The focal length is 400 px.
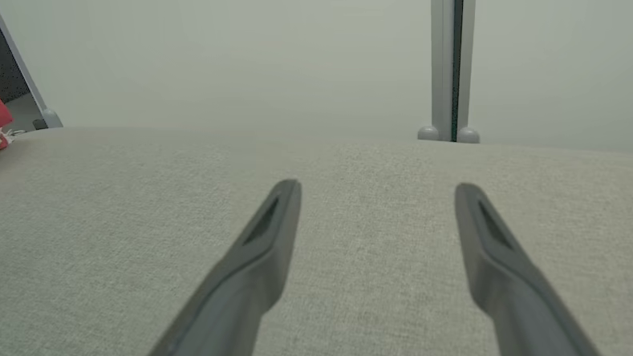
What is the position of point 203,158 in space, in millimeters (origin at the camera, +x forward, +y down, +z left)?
(434, -21, 116)

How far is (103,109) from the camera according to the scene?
1.002 m

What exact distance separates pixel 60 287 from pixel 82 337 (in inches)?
2.22

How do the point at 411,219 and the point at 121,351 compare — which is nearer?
the point at 121,351

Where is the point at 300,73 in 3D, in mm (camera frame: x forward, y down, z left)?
(735, -194, 28)

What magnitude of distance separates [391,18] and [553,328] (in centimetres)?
62.5

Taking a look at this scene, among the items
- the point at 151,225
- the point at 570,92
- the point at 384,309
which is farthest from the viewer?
the point at 570,92

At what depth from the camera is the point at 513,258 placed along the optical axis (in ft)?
0.251

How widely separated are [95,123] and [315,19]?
66.5 cm

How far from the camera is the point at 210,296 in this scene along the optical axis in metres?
0.075

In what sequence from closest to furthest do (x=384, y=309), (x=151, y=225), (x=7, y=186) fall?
1. (x=384, y=309)
2. (x=151, y=225)
3. (x=7, y=186)

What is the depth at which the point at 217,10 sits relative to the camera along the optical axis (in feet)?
2.413

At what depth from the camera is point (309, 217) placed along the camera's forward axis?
1.010ft

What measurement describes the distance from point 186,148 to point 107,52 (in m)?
0.571

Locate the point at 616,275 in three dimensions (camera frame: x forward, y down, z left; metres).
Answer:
(0.210, 0.060, -0.180)

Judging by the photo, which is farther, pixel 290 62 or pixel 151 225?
pixel 290 62

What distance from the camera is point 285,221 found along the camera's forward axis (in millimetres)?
94

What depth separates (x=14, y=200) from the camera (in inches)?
16.26

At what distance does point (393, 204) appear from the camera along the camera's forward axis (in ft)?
1.002

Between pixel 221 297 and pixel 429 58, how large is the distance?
2.047ft

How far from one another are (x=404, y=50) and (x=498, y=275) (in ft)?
2.011

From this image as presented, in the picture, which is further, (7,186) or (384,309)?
(7,186)

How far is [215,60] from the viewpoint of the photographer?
2.616 ft
